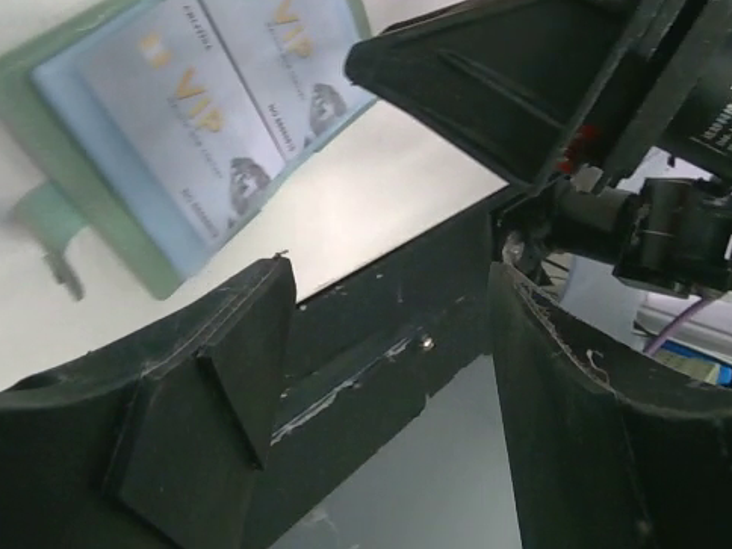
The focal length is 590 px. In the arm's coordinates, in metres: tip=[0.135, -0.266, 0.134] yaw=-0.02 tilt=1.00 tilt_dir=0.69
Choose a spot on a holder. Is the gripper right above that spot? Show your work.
Holder: pixel (55, 138)
Going straight down, the gripper lands at: (155, 182)
Error right in the picture ≈ -0.030 m
Error up in the picture ≈ 0.021 m
Picture right, in the arm's axes = (cos(yaw), sin(yaw)) = (cos(-0.02), sin(-0.02)) = (1.000, -0.020)
Picture up, in the arm's axes = (-sin(yaw), cos(yaw)) = (0.020, 1.000)
Move = error right × picture right + error up × picture up = -0.030 × (1.000, -0.020) + 0.021 × (0.020, 1.000) = (-0.030, 0.022) m
Target = tip + move = (0.135, -0.266) + (-0.030, 0.022) = (0.105, -0.244) m
Length of the move = √((-0.030)² + 0.022²) = 0.037 m
Lined up (within 0.02 m)? 0.037 ≥ 0.02, so no
